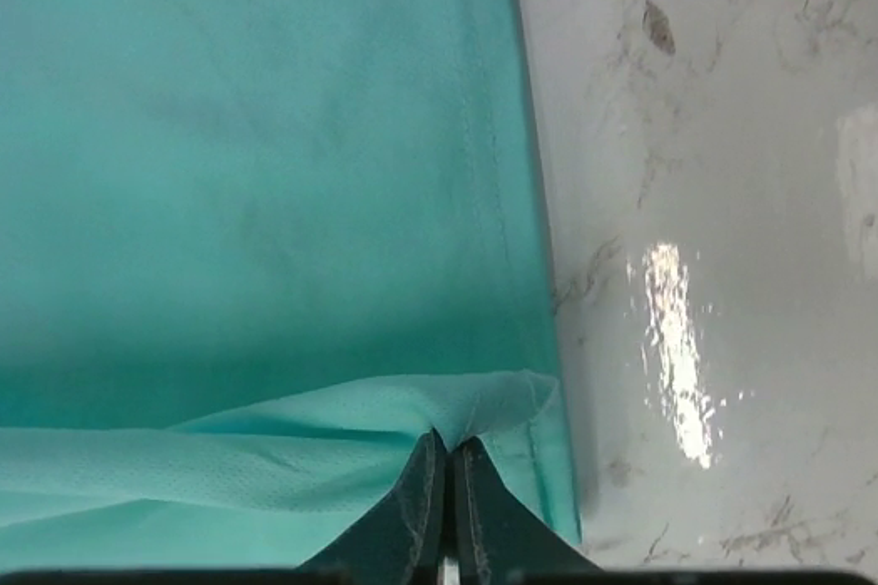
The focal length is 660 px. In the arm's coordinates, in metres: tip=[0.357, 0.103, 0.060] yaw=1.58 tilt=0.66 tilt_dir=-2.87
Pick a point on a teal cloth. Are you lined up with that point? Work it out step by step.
Teal cloth: pixel (234, 201)
Spot straight below the gripper: (484, 394)
Offset right in the image ≈ -0.074 m
Offset up in the image ≈ 0.057 m
Image right, in the arm's axes = (cos(yaw), sin(yaw)) = (cos(1.58), sin(1.58)) = (-0.009, 1.000)
Image up, in the arm's axes = (-sin(yaw), cos(yaw)) = (-1.000, -0.009)
Move = offset right · image right + offset up · image up = -0.074 · (-0.009, 1.000) + 0.057 · (-1.000, -0.009) = (-0.056, -0.075) m
Target = tip + move = (0.357, 0.103) + (-0.056, -0.075) = (0.301, 0.028) m
Distance to move = √((-0.056)² + (-0.075)²) = 0.094 m
Lined up (within 0.02 m)? 0.094 ≥ 0.02, so no
